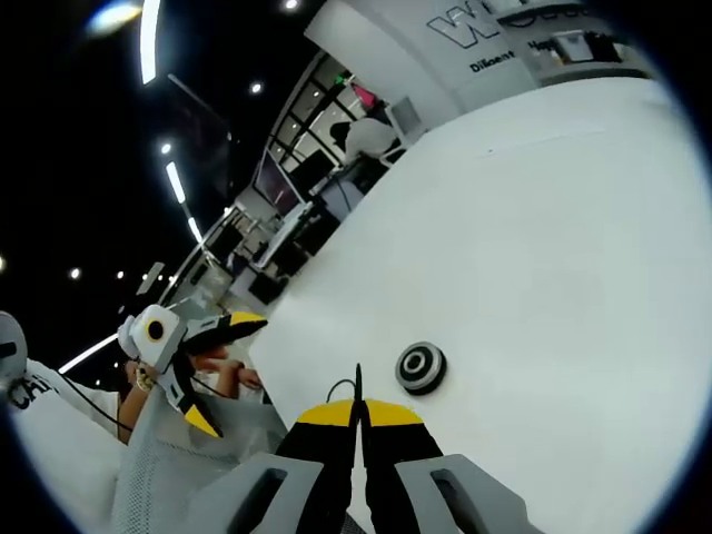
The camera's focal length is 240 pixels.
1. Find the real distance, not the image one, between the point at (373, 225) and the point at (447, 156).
28.2 centimeters
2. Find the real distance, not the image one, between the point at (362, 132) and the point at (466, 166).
173.0 centimeters
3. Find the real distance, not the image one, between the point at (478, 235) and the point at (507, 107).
67.8 centimeters
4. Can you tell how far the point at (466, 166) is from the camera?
40.7 centimeters
